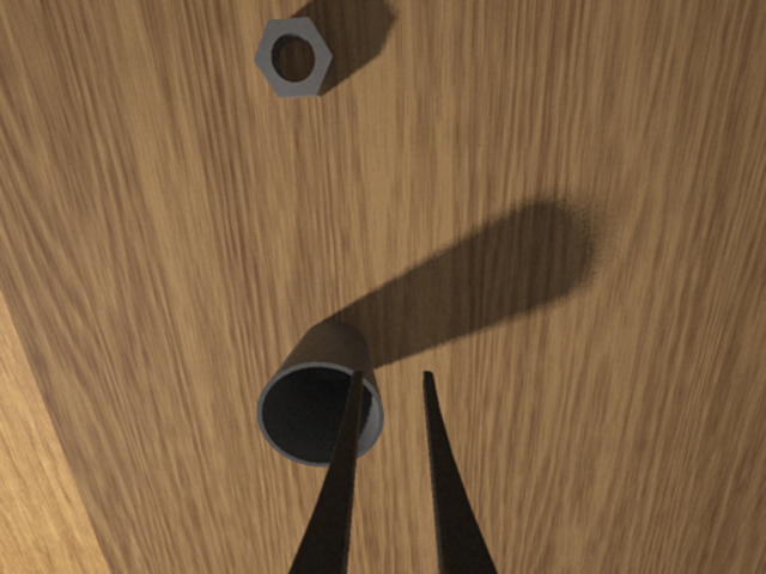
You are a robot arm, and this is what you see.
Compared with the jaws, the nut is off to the left.
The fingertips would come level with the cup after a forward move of 14.0 cm.
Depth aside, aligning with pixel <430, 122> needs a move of 2.3 cm right and 5.0 cm up.
